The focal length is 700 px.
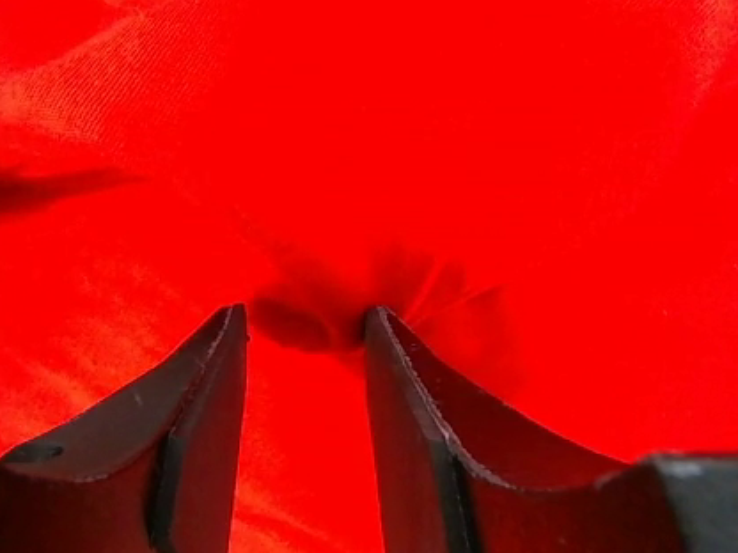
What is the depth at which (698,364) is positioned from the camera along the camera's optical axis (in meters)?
0.154

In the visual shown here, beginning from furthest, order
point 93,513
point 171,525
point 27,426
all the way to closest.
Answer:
point 27,426 > point 171,525 > point 93,513

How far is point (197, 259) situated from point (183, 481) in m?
0.093

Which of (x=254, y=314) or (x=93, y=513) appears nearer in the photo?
(x=93, y=513)

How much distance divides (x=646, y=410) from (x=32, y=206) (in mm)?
150

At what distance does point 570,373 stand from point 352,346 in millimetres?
49

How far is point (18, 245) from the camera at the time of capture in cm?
17.1

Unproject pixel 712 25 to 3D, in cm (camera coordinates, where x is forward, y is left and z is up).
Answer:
(11.9, -5.7, 4.2)

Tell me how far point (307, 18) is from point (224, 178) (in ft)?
0.105

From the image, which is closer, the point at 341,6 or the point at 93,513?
the point at 93,513

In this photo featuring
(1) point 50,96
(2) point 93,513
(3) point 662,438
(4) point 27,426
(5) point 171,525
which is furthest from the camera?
(4) point 27,426

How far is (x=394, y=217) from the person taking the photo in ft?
0.456

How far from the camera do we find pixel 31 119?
10.5 cm

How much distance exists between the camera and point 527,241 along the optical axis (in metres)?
0.141

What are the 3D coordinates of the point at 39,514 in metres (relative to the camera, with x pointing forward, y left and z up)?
(0.045, 0.022, -0.016)

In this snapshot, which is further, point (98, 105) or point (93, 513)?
point (98, 105)

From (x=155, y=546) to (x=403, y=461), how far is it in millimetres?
35

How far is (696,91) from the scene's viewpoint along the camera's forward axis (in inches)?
4.87

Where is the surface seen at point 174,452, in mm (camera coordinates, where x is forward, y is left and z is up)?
(75, 21, -19)

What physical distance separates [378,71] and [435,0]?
0.053 feet

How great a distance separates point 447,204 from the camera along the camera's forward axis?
0.138 m

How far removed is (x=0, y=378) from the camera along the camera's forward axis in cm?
19.1

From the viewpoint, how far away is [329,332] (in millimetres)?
162
